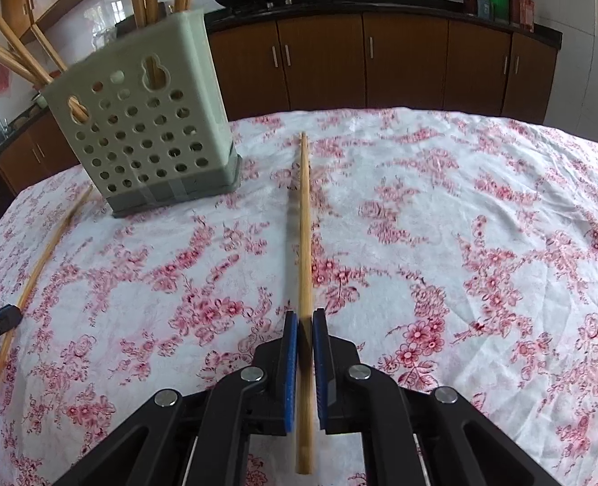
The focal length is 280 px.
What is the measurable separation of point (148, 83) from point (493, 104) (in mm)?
1641

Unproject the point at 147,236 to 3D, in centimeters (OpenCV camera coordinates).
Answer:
(-11.9, -0.6, 19.6)

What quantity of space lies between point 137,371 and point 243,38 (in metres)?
1.348

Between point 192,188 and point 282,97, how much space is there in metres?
1.227

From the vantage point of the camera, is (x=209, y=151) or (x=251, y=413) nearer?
(x=251, y=413)

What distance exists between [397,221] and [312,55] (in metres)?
1.230

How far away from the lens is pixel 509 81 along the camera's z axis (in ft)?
3.200

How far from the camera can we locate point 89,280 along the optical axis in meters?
0.174

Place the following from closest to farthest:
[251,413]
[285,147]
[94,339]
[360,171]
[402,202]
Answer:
[251,413]
[94,339]
[402,202]
[360,171]
[285,147]

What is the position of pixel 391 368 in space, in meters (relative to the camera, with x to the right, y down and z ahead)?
(0.042, 0.057, 0.113)

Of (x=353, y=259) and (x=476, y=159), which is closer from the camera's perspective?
(x=353, y=259)

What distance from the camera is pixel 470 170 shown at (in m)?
0.207

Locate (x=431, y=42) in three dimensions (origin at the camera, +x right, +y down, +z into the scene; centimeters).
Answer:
(60.8, -94.0, 94.6)

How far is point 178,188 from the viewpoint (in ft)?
0.692

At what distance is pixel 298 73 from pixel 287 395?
1.363m

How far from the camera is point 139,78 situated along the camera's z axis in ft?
0.447

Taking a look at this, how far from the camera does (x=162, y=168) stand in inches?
7.68

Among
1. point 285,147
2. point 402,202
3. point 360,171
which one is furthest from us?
point 285,147

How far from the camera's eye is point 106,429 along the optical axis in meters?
0.099

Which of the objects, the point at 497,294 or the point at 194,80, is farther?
the point at 194,80

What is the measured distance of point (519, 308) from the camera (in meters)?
0.118

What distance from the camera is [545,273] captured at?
0.128 metres

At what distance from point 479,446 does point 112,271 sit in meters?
0.229
